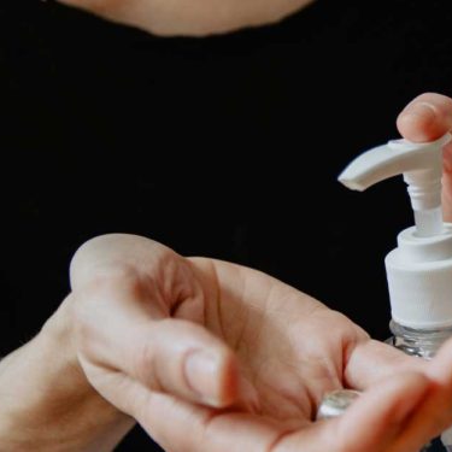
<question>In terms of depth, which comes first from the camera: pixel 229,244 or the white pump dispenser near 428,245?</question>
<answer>The white pump dispenser near 428,245.</answer>
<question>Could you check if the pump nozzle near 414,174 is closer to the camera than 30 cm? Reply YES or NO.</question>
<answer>NO.</answer>
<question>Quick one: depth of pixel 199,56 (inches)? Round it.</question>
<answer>Approx. 22 in.</answer>
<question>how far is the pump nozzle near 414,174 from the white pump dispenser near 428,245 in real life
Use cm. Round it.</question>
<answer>Approx. 2 cm.</answer>
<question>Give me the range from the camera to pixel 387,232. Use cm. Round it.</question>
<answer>Approx. 61 cm.</answer>
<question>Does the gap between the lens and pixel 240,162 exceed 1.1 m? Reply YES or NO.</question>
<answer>NO.</answer>
